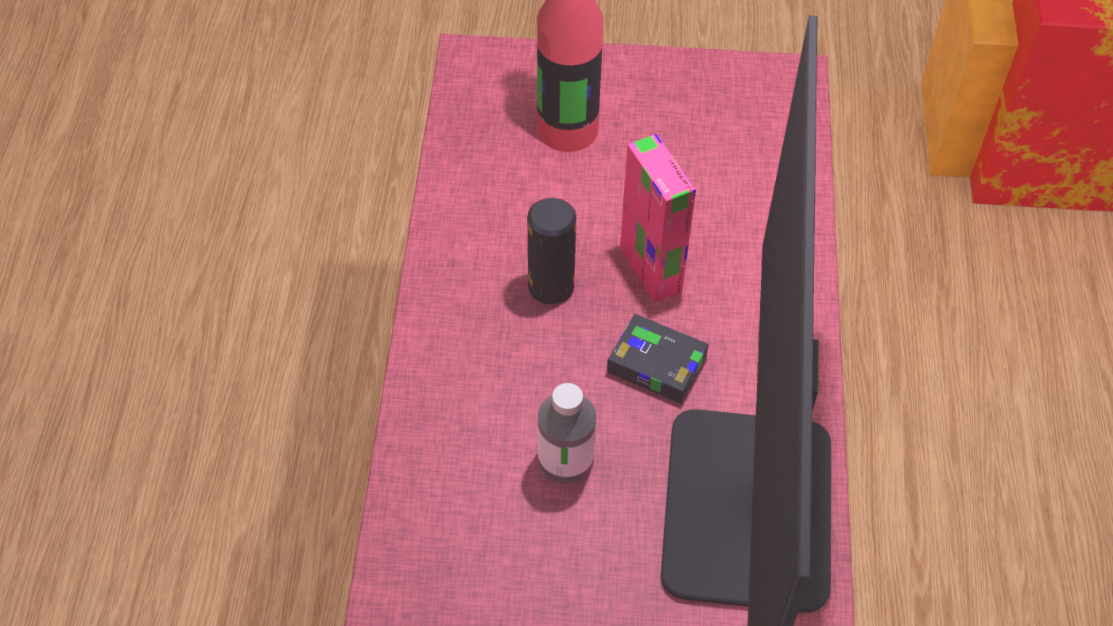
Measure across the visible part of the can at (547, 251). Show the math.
Actual size ≈ 5.1 cm
Endpoints: (528, 251), (575, 251)
Apparent size = 575 - 528 = 47 px
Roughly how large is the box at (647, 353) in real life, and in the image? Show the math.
Actual size ≈ 9.3 cm
Endpoints: (618, 341), (697, 374)
Apparent size = sqrt((697 - 618)^2 + (374 - 341)^2) = 86 px
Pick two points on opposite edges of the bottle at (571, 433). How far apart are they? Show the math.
Actual size ≈ 5.8 cm
Endpoints: (537, 433), (595, 433)
Apparent size = 595 - 537 = 58 px
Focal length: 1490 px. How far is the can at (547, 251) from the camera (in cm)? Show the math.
Depth = focal length * actual size / apparent size = 1490 * 5.1 / 47 = 161.7 cm
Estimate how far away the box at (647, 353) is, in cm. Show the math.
Depth = focal length * actual size / apparent size = 1490 * 9.3 / 86 = 161.1 cm
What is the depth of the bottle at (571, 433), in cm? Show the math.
Depth = focal length * actual size / apparent size = 1490 * 5.8 / 58 = 149.0 cm
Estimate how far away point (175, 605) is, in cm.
248.0
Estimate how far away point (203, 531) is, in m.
2.559
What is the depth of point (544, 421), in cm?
149.2
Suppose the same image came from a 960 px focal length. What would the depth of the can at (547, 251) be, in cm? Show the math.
Depth = focal length * actual size / apparent size = 960 * 5.1 / 47 = 104.2 cm
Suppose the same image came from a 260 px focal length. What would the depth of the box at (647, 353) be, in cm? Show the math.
Depth = focal length * actual size / apparent size = 260 * 9.3 / 86 = 28.1 cm
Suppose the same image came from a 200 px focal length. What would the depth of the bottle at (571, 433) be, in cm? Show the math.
Depth = focal length * actual size / apparent size = 200 * 5.8 / 58 = 20.0 cm
